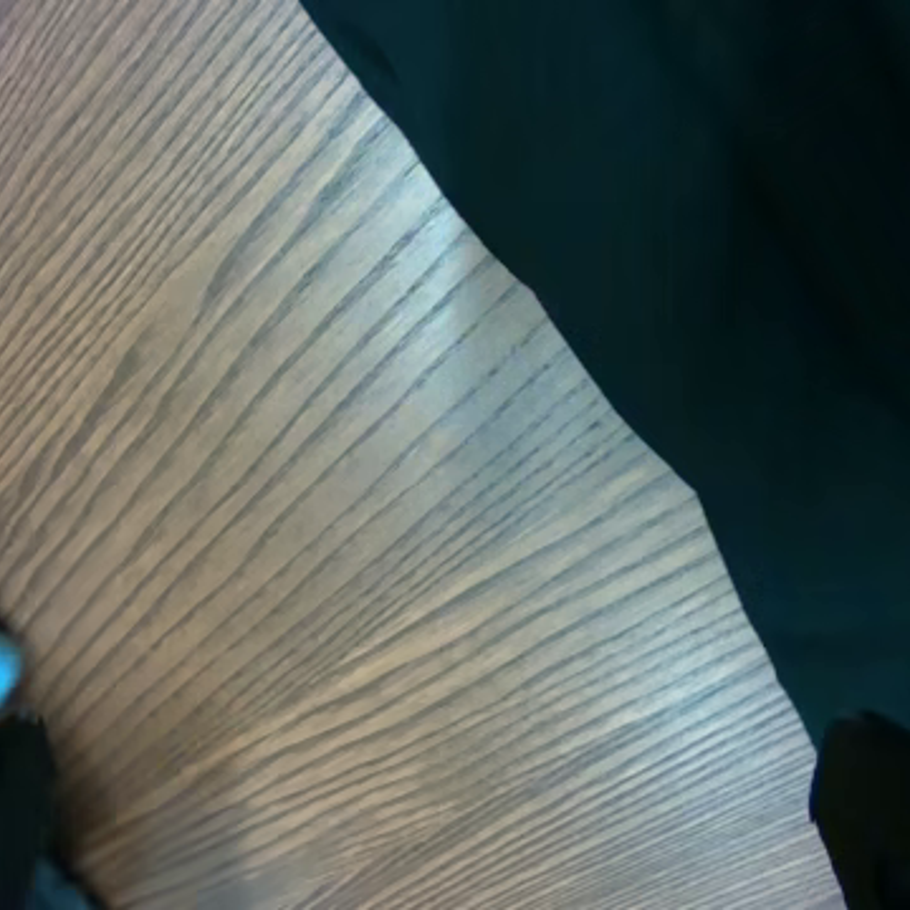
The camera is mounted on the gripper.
Compared with the fingertips, the black garment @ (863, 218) sits off to the side by 8.9 cm right.
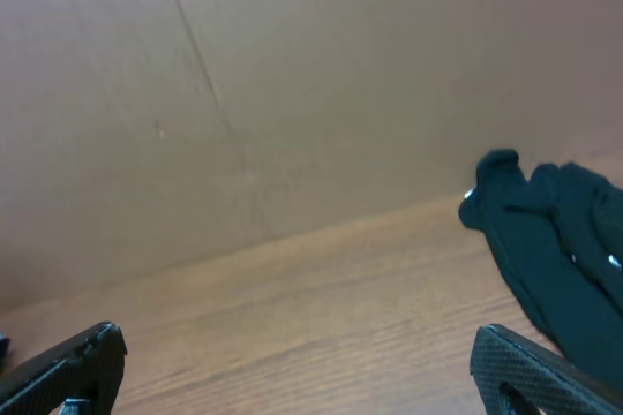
Compared with the fingertips, the black garment @ (590, 306) sits off to the side by 25.2 cm right.
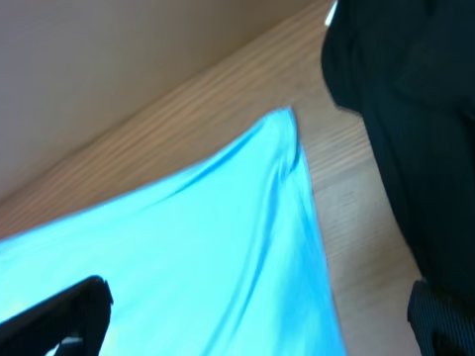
Compared with the fingertips, the long black garment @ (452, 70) sits off to the side by 14.2 cm right.
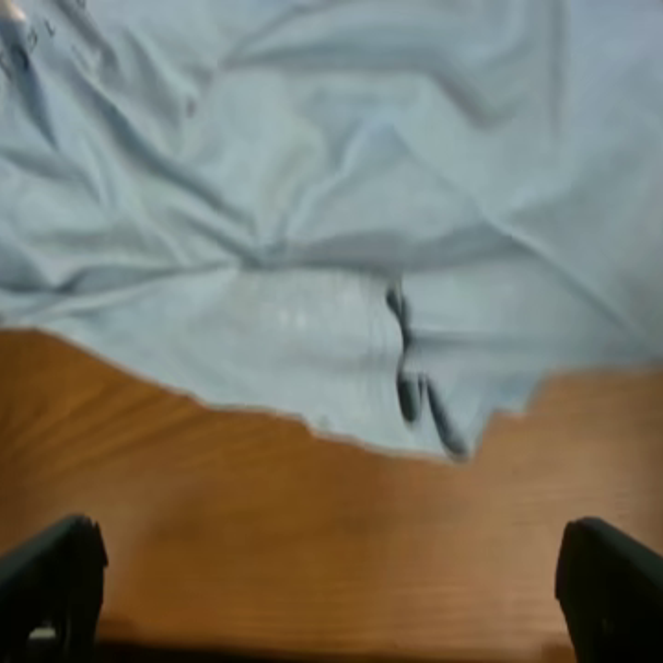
Compared with the fingertips, the light blue T-shirt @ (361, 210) sits off to the side by 1.5 cm right.
